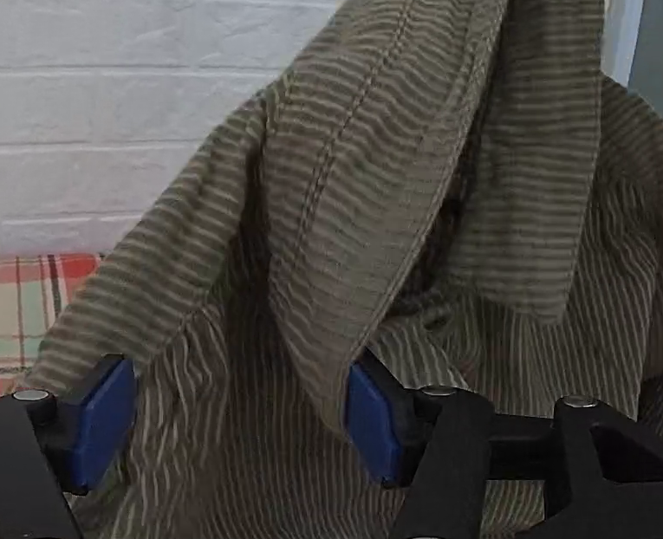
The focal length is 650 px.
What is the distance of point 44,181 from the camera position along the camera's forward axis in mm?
577

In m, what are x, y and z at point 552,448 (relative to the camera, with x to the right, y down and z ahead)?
(0.033, 0.026, 0.090)

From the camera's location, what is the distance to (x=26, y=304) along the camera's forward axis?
19.73 inches

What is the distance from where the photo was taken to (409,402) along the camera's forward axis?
106mm

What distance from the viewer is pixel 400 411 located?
0.341ft

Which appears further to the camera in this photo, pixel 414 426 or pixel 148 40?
pixel 148 40

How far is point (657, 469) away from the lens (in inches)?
3.17

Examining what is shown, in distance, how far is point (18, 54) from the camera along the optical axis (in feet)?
1.674

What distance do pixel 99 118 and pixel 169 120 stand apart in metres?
0.069

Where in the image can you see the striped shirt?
(429, 179)

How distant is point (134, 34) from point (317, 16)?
18.5 centimetres

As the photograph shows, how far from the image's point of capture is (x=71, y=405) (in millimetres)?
101

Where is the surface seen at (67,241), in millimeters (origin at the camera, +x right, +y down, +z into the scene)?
(-265, -26, 614)

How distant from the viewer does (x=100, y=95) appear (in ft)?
1.845

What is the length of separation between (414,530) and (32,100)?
1.890 ft

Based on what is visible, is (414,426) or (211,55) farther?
(211,55)

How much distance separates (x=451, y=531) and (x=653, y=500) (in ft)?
0.087

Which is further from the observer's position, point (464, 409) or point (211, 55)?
point (211, 55)
